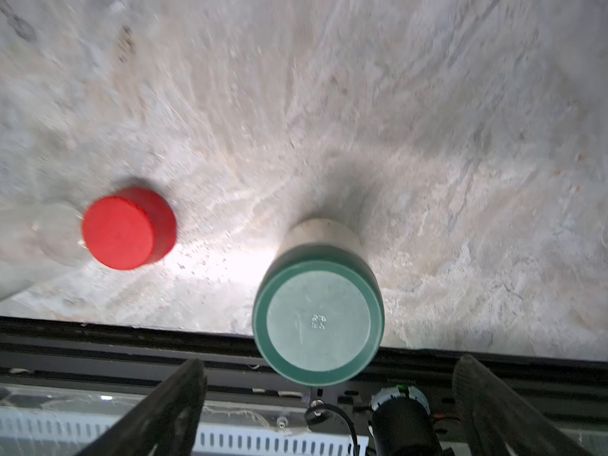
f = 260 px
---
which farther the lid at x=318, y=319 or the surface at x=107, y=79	The surface at x=107, y=79
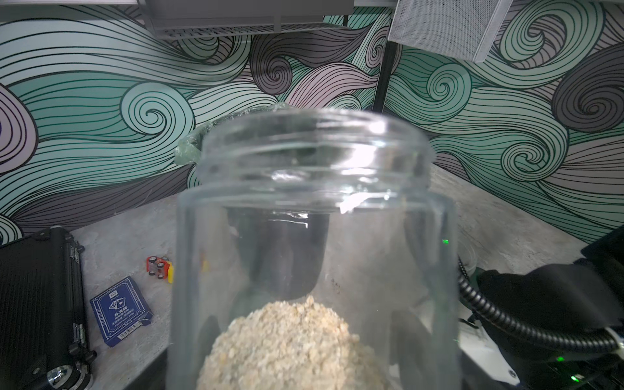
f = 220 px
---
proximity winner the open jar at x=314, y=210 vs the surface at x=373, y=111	The open jar at x=314, y=210
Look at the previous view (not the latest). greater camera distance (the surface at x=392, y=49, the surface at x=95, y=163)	The surface at x=95, y=163
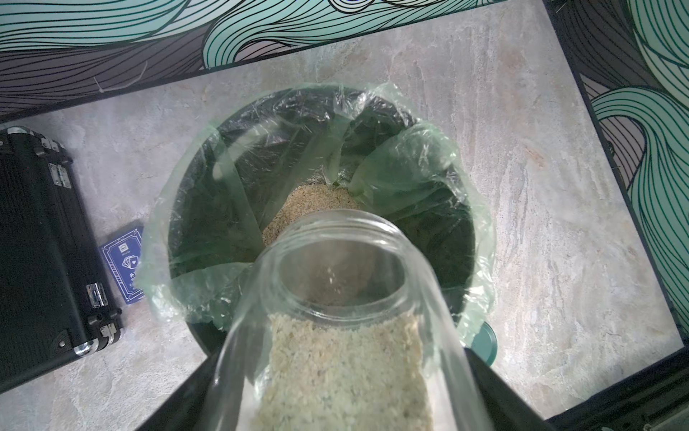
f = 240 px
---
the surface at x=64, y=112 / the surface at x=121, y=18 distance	184 mm
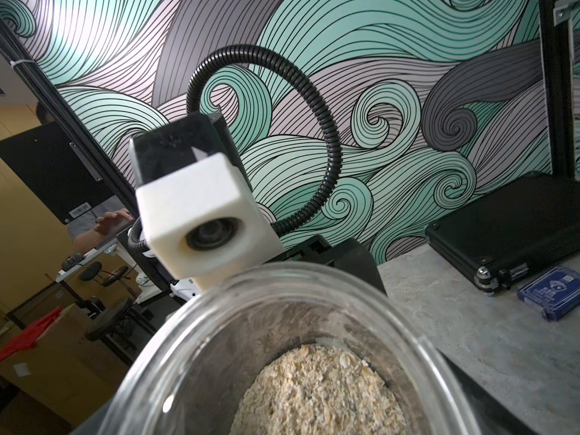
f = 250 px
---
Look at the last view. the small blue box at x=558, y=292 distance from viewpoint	418 mm
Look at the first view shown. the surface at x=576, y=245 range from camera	250 mm
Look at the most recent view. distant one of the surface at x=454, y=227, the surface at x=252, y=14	The surface at x=454, y=227
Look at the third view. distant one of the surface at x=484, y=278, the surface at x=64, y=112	The surface at x=64, y=112
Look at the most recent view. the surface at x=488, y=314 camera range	458 mm
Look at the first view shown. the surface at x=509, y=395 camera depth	69 mm
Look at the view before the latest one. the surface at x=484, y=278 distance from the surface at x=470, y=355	82 mm
